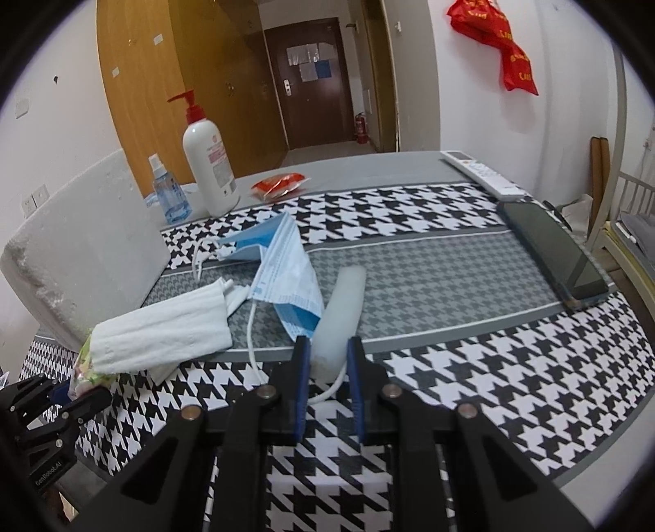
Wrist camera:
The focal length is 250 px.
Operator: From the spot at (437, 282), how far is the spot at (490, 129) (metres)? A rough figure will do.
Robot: I get 1.35 m.
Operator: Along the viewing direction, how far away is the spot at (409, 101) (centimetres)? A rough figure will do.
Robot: The spot at (409, 101) sits about 129 cm away.
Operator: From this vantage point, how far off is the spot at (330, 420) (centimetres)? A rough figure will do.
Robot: 13 cm or so.
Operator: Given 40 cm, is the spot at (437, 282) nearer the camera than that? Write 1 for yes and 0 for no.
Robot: 1
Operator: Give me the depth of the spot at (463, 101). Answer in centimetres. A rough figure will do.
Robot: It's roughly 87 cm from the lens.
